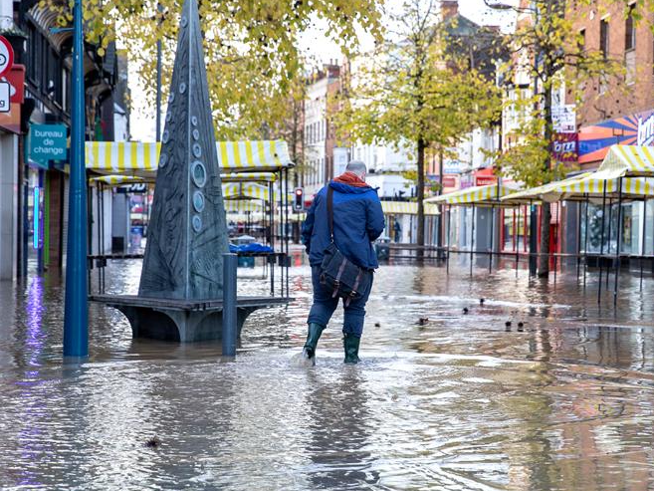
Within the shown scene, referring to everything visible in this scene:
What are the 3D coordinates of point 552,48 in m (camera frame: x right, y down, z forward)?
(5.39, -4.70, 32.90)

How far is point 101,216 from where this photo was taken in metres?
20.4

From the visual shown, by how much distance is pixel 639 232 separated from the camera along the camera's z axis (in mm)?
40030

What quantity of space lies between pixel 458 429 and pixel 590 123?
38.0 meters

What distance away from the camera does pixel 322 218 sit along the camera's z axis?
11.3 metres

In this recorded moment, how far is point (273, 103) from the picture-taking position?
25.6 metres

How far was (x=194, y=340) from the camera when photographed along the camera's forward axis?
13.5 metres

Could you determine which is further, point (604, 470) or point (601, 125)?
point (601, 125)

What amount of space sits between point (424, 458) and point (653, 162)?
15.2 metres

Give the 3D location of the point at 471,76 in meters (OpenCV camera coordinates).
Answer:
(4.49, -5.27, 42.99)

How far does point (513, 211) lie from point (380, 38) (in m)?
37.2

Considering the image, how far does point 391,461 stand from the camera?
6828 millimetres

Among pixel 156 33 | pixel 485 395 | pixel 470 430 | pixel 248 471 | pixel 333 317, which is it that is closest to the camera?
pixel 248 471

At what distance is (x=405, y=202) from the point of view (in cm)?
6406

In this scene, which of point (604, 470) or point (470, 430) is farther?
point (470, 430)

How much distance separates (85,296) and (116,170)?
29.3ft

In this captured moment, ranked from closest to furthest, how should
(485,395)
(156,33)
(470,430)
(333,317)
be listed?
1. (470,430)
2. (485,395)
3. (333,317)
4. (156,33)

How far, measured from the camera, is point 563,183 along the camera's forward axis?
28.0 meters

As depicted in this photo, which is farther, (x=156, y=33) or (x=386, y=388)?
(x=156, y=33)

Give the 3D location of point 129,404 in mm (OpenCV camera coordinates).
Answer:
(-1263, 1021, 8895)

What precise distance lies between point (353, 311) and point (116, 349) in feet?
8.67

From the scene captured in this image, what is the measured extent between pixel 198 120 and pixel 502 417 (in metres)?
6.41

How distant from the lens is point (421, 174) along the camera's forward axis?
4788cm
